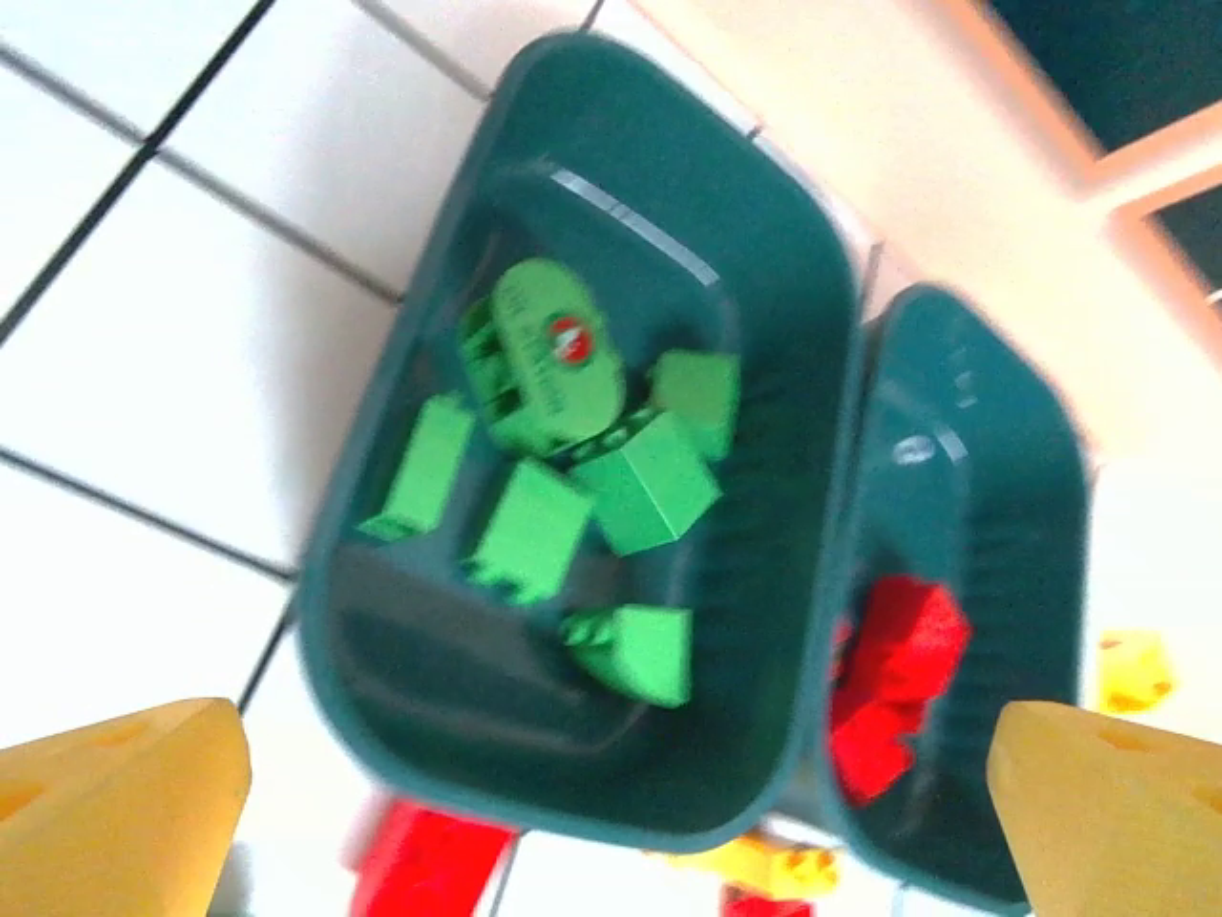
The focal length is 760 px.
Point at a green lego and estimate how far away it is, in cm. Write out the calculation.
Location: (434, 449)
Edge pixels: (388, 542), (461, 407)
Size in pixels = √((461 - 388)² + (542 - 407)²) = 153 px
Real size ≈ 4.8 cm
Depth = focal length × real size / size in pixels = 760 × 4.8 / 153 = 23.8 cm
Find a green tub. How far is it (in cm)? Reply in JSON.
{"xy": [600, 170], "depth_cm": 29.8}
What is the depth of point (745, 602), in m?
0.276
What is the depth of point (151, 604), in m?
0.206
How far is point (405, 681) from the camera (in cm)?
23.7
